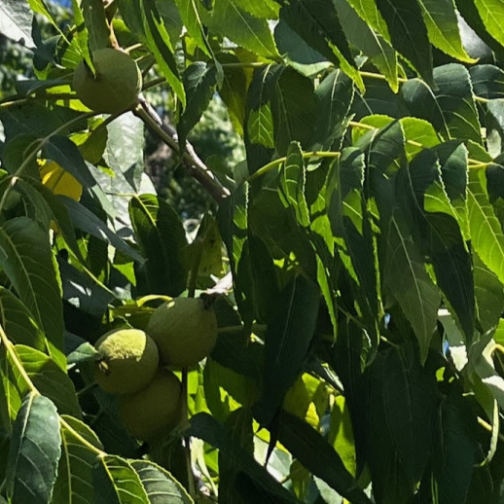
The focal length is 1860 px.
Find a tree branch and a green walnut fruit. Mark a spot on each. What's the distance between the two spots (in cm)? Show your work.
Tree branch: at (184, 154), depth ≈ 133.3 cm
Green walnut fruit: at (154, 408), depth ≈ 124.0 cm
Gap across the image ≈ 17.7 cm
Depth gap = 133.3 − 124.0 = 9.3 cm
Total distance = √(gap across the image² + depth gap²) = √(17.7² + 9.3²) = 20.0 cm
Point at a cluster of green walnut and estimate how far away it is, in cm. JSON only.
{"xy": [156, 365], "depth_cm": 123.4}
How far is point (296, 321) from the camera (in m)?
1.22
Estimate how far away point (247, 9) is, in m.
1.11
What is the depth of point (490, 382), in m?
1.15
